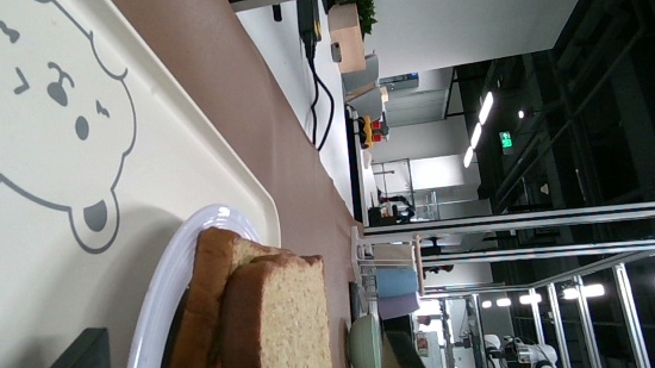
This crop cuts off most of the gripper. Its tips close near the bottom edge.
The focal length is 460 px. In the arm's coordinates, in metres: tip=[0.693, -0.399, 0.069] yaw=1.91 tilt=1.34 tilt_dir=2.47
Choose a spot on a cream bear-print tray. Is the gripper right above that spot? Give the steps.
Cream bear-print tray: pixel (48, 186)
Where the gripper would land: (153, 361)
Error right in the picture: about -0.037 m
Error up in the picture: about 0.062 m
Picture right, in the arm's axes = (cos(yaw), sin(yaw)) = (cos(1.91), sin(1.91)) = (-0.333, 0.943)
Picture up, in the arm's axes = (-sin(yaw), cos(yaw)) = (-0.943, -0.333)
Move = error right * picture right + error up * picture up = -0.037 * (-0.333, 0.943) + 0.062 * (-0.943, -0.333) = (-0.046, -0.056) m
Target = tip + move = (0.693, -0.399) + (-0.046, -0.056) = (0.647, -0.455) m
Distance to move = sqrt((-0.046)^2 + (-0.056)^2) = 0.072 m
Lined up (within 0.02 m)? 0.072 >= 0.02, so no
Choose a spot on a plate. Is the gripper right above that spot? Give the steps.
Plate: pixel (172, 278)
Where the gripper would land: (153, 361)
Error right in the picture: about 0.007 m
Error up in the picture: about 0.034 m
Picture right, in the arm's axes = (cos(yaw), sin(yaw)) = (cos(1.91), sin(1.91)) = (-0.333, 0.943)
Picture up, in the arm's axes = (-sin(yaw), cos(yaw)) = (-0.943, -0.333)
Move = error right * picture right + error up * picture up = 0.007 * (-0.333, 0.943) + 0.034 * (-0.943, -0.333) = (-0.034, -0.005) m
Target = tip + move = (0.693, -0.399) + (-0.034, -0.005) = (0.659, -0.404) m
Distance to move = sqrt((-0.034)^2 + (-0.005)^2) = 0.034 m
Lined up (within 0.02 m)? 0.034 >= 0.02, so no
